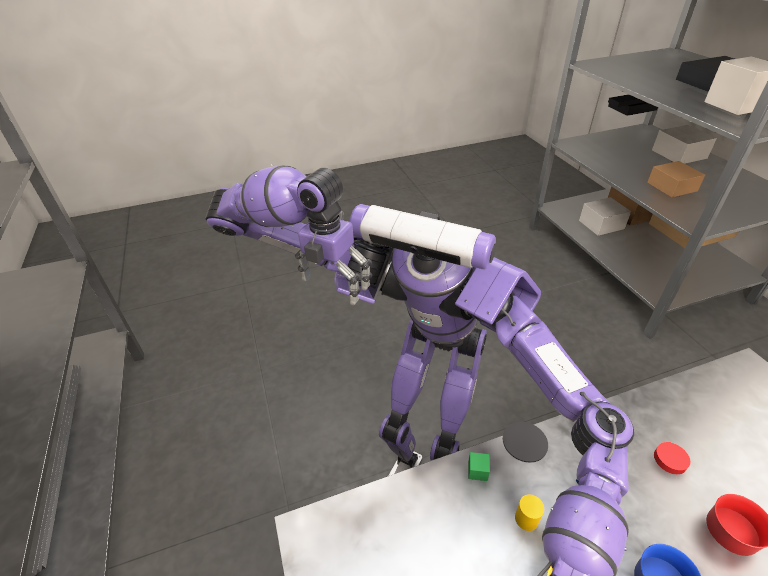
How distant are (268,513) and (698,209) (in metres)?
2.603

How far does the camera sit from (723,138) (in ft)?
9.688

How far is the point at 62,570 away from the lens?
1.632 m

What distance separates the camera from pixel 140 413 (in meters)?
2.400

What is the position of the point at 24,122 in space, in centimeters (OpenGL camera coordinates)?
(-259.8, 119.6, -335.7)

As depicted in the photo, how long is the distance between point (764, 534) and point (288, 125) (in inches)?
154.71

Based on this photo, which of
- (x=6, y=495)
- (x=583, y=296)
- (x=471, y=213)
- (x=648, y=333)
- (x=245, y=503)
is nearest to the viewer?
(x=6, y=495)

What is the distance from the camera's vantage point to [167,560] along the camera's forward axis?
1.871 meters

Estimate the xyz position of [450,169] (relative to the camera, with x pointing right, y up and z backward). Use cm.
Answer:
(62.3, 110.9, -434.8)

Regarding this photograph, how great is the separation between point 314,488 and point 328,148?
3.093m

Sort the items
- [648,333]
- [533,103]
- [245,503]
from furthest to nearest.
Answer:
[533,103] > [648,333] > [245,503]

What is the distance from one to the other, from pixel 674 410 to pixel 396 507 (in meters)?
0.856

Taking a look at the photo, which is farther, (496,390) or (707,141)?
(707,141)

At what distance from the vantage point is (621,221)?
3.101 metres

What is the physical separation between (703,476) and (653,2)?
330.8 centimetres

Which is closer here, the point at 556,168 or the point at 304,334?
the point at 304,334

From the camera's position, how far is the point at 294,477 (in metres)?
2.120

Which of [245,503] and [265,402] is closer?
[245,503]

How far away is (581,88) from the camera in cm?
399.8

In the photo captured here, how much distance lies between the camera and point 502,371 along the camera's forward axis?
8.361 ft

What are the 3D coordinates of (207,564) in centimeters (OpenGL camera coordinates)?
(-70.5, -110.5, -185.6)

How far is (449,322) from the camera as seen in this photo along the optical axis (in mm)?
1327

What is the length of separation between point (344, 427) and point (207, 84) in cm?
286.8
